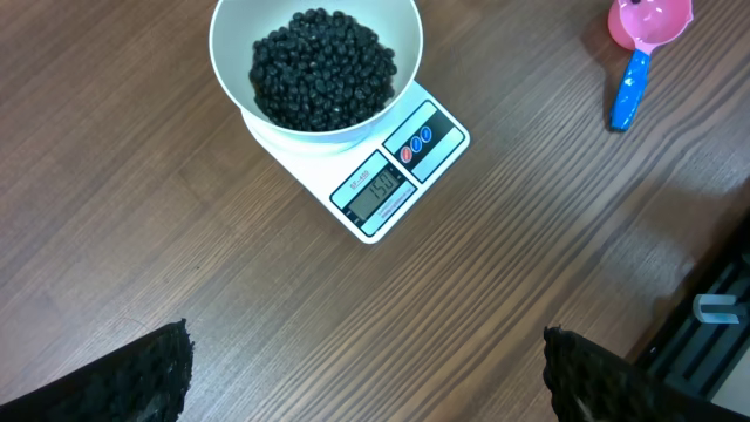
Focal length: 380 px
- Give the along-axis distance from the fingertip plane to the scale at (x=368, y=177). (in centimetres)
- 26.8 cm
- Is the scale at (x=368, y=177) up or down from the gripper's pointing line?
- down
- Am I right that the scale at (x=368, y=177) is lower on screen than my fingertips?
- no
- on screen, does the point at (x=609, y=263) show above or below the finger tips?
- above
